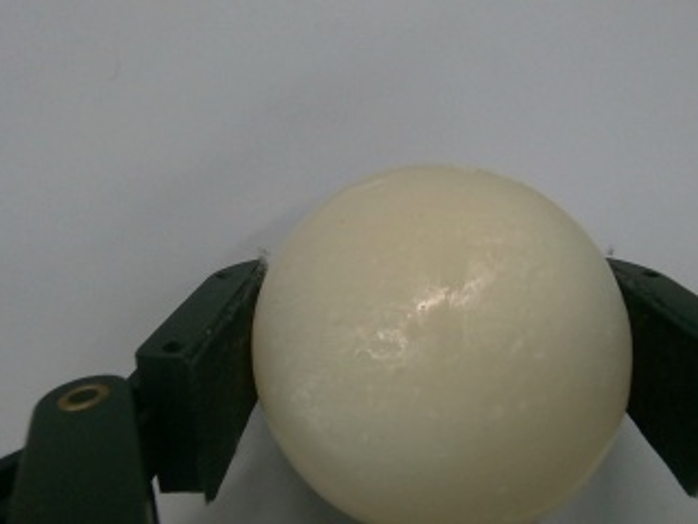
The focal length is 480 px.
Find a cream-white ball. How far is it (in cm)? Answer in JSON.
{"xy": [443, 346], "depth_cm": 7.0}
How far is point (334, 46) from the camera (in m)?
0.152
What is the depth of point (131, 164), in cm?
13.4
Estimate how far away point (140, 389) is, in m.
0.067
